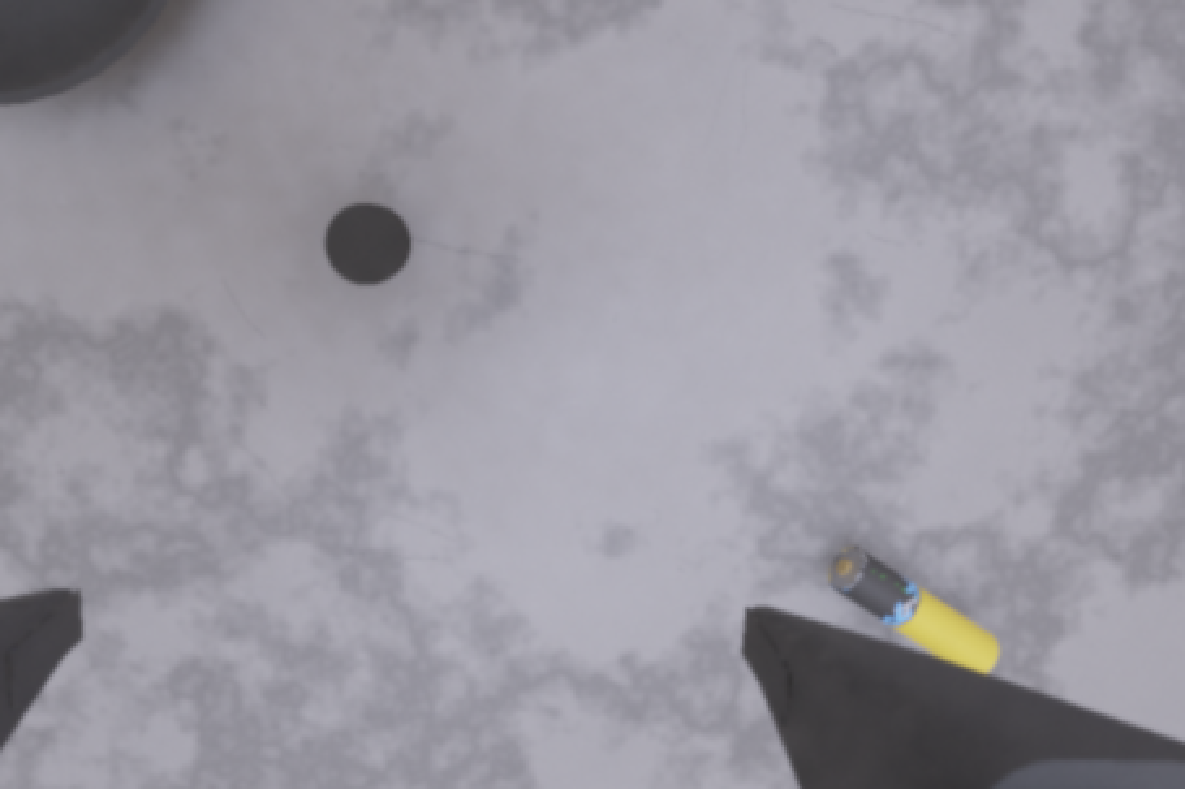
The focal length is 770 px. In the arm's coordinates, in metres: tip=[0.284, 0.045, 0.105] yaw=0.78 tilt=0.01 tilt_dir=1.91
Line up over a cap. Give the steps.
Cap: at (368, 243)
Going straight down, the gripper lands at: (457, 401)
Gap right in the picture: about -0.024 m
Gap up in the picture: about 0.044 m
Picture right, in the arm's axes = (cos(yaw), sin(yaw)) = (cos(0.78), sin(0.78)) = (0.711, 0.703)
Picture up, in the arm's axes = (-sin(yaw), cos(yaw)) = (-0.703, 0.711)
Move = gap right * picture right + gap up * picture up = -0.024 * (0.711, 0.703) + 0.044 * (-0.703, 0.711) = (-0.048, 0.014) m
Target = tip + move = (0.284, 0.045) + (-0.048, 0.014) = (0.236, 0.059) m
Length of the move = sqrt((-0.048)^2 + 0.014^2) = 0.050 m
Already lined up (within 0.02 m)? 0.050 >= 0.02, so no
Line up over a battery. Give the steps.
Battery: at (912, 610)
Going straight down, the gripper lands at: (457, 401)
Gap right in the picture: about 0.132 m
Gap up in the picture: about -0.053 m
Picture right, in the arm's axes = (cos(yaw), sin(yaw)) = (cos(0.78), sin(0.78)) = (0.711, 0.703)
Picture up, in the arm's axes = (-sin(yaw), cos(yaw)) = (-0.703, 0.711)
Move = gap right * picture right + gap up * picture up = 0.132 * (0.711, 0.703) + (-0.053) * (-0.703, 0.711) = (0.131, 0.055) m
Target = tip + move = (0.284, 0.045) + (0.131, 0.055) = (0.415, 0.100) m
Length of the move = sqrt(0.131^2 + 0.055^2) = 0.142 m
Already lined up (within 0.02 m)? 0.142 >= 0.02, so no
